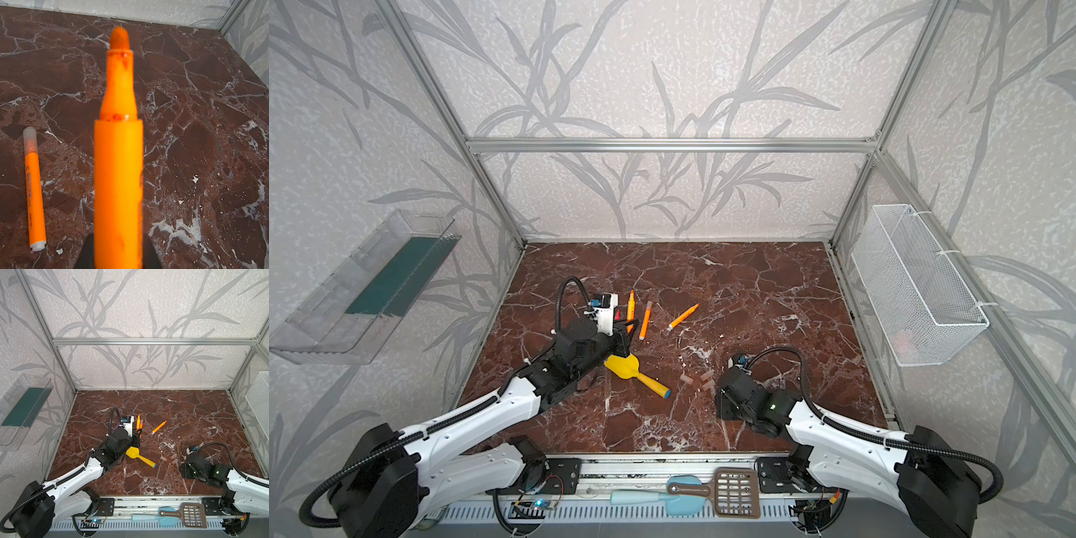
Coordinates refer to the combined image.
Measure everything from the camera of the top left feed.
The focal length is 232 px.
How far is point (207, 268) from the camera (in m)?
0.283
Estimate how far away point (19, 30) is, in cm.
41.4
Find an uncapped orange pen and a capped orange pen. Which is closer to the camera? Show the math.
Uncapped orange pen: at (118, 178), depth ~ 6.4 cm
Capped orange pen: at (34, 193), depth ~ 24.9 cm
Comparison: 6.4 < 24.9
Closer to the camera: uncapped orange pen
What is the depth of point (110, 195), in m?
0.064
